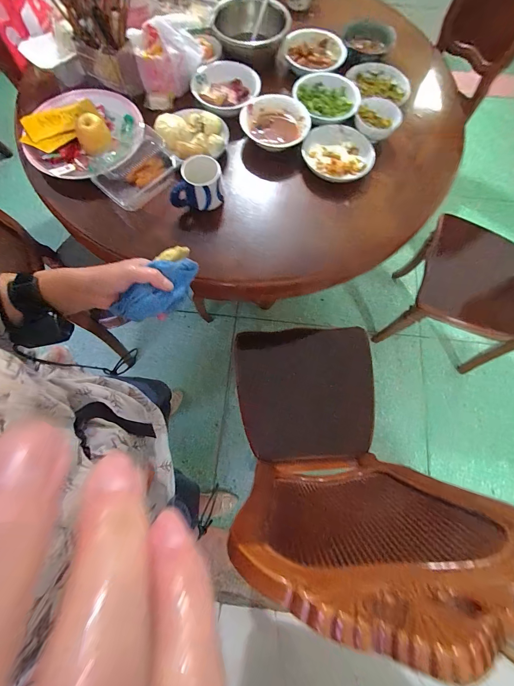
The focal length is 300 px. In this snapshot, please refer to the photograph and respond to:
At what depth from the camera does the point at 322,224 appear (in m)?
0.778

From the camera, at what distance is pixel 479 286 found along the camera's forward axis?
131.4cm

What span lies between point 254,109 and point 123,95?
1.114 feet

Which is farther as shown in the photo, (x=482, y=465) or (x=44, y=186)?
(x=482, y=465)

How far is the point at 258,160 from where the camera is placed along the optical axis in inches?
30.76

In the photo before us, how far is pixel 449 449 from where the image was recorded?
4.441 ft

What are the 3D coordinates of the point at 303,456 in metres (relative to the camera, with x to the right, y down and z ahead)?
(0.143, 0.350, 0.921)

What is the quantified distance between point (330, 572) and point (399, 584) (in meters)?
0.083

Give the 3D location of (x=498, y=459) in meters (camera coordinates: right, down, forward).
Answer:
(1.087, 0.525, 1.350)

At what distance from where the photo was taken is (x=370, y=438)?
0.938 meters

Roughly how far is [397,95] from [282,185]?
446 millimetres

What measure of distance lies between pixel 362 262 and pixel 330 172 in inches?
9.67

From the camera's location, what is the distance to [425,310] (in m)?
1.097

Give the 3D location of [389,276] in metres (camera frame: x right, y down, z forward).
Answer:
(0.705, -0.354, 1.596)

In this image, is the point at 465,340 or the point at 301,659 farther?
the point at 465,340

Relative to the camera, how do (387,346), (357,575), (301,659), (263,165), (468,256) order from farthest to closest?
(387,346)
(468,256)
(301,659)
(263,165)
(357,575)

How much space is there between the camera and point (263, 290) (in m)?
0.703

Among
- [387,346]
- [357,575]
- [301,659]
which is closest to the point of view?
[357,575]

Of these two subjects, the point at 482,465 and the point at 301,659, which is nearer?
the point at 301,659

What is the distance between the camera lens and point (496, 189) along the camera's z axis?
187.0cm

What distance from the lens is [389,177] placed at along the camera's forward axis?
31.32 inches

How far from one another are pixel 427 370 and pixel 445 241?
60.9cm

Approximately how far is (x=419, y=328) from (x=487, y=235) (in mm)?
500
